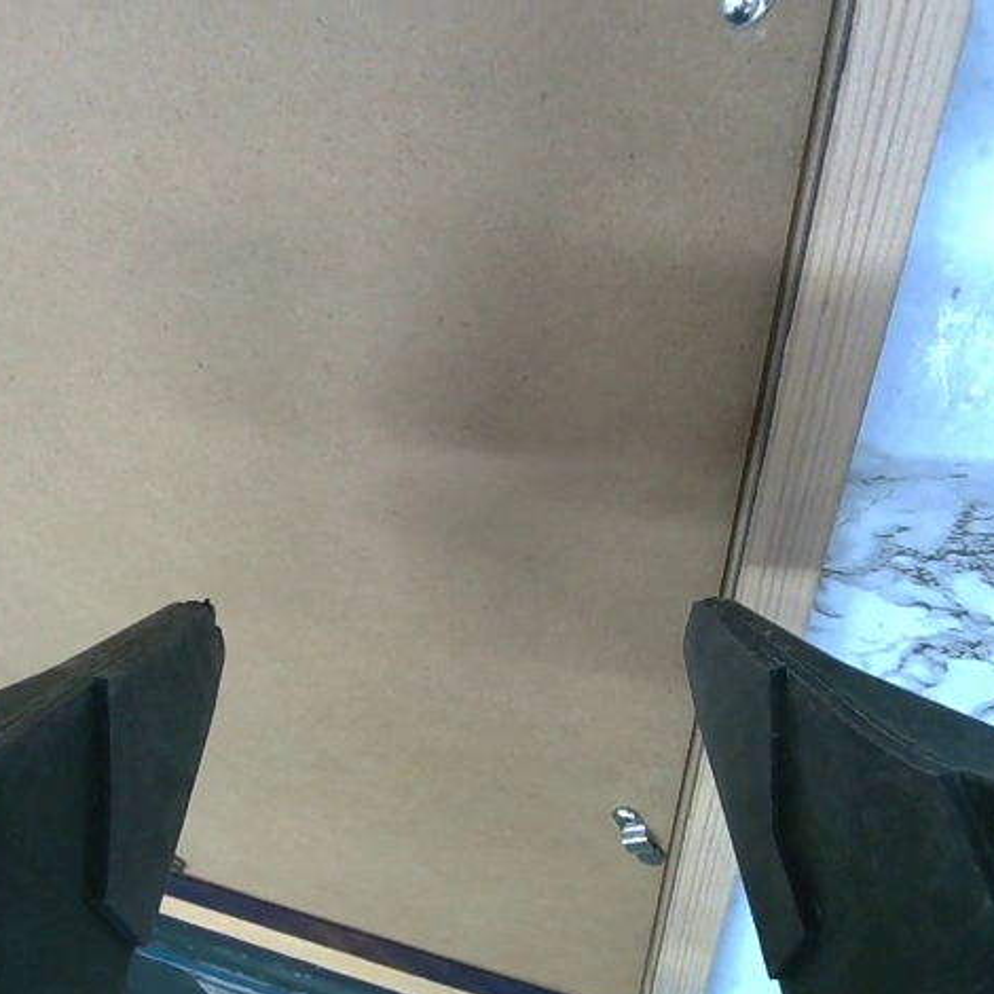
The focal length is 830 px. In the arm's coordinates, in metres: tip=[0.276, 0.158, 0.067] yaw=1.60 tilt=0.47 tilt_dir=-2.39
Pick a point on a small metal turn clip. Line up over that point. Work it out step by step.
Small metal turn clip: pixel (639, 832)
Spot straight below the gripper: (532, 485)
Error right in the picture ≈ 0.034 m
Error up in the picture ≈ -0.110 m
Picture right, in the arm's axes = (cos(yaw), sin(yaw)) = (cos(1.60), sin(1.60)) = (-0.029, 1.000)
Picture up, in the arm's axes = (-sin(yaw), cos(yaw)) = (-1.000, -0.029)
Move = error right * picture right + error up * picture up = 0.034 * (-0.029, 1.000) + (-0.110) * (-1.000, -0.029) = (0.109, 0.037) m
New position = tip + move = (0.276, 0.158) + (0.109, 0.037) = (0.385, 0.195) m
Distance to move = sqrt(0.109^2 + 0.037^2) = 0.115 m
Lined up before the move (within 0.02 m)? 0.115 >= 0.02, so no
